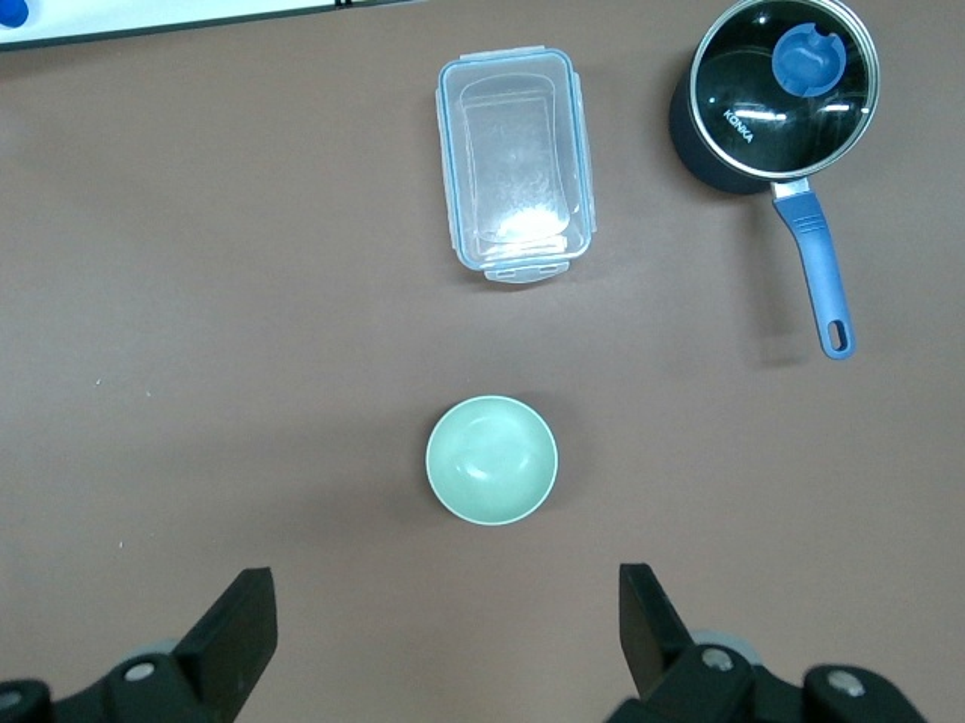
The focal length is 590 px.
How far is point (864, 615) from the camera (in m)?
0.633
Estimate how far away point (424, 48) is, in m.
0.616
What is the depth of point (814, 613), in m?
0.634
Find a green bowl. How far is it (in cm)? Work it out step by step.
Pixel: (490, 452)
Edges: (427, 460), (557, 460)
Size in pixels = 557 - 427 = 130 px
Real size: about 13.5 cm
Distance = focal length * real size / size in pixels = 590 * 13.5 / 130 = 61.3 cm
